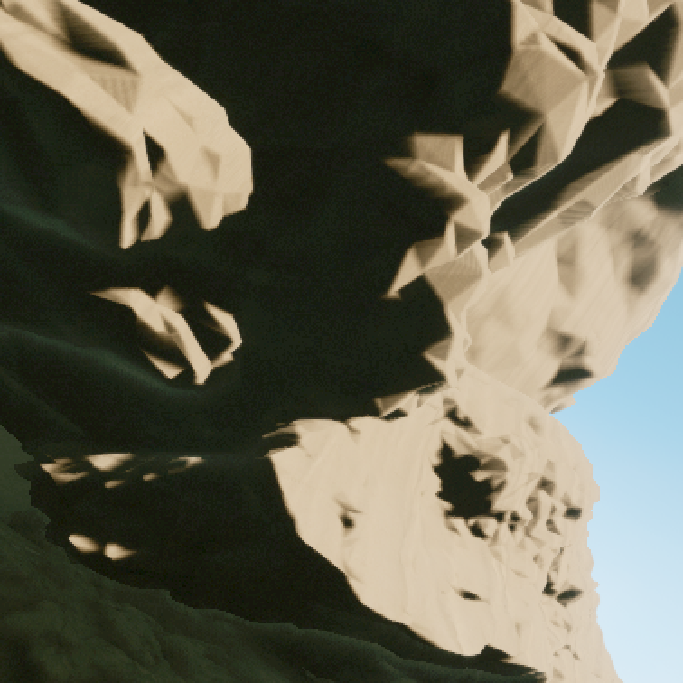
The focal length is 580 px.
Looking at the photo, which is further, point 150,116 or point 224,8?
point 224,8

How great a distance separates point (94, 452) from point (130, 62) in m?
9.49

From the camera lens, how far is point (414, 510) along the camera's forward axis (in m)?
15.4

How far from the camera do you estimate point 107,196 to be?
11171 millimetres

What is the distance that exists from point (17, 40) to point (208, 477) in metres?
9.03

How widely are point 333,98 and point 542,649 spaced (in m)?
14.5

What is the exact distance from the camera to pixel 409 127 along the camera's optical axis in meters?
13.5

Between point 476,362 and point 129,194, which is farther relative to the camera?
point 476,362

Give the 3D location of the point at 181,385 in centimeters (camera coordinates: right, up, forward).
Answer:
(-392, -116, 1442)

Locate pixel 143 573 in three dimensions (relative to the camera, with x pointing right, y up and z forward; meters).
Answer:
(-4.03, -4.79, 11.63)

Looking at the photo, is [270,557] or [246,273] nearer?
[270,557]

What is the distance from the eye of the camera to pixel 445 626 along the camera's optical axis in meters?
11.7

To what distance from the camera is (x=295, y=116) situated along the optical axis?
13410 mm

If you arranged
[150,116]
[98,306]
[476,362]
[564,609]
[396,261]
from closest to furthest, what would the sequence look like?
[150,116] → [98,306] → [396,261] → [564,609] → [476,362]

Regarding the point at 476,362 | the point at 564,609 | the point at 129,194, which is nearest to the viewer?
the point at 129,194

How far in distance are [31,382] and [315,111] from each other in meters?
10.4

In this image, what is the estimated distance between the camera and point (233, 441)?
57.0ft

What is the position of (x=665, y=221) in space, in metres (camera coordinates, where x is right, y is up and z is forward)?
(16.05, 5.81, 28.49)

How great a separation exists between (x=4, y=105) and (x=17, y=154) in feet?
2.77

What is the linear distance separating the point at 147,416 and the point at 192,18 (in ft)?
32.6

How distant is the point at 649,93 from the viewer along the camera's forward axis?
16.0 m

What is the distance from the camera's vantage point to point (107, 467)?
45.5 ft

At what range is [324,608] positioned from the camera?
39.9 feet
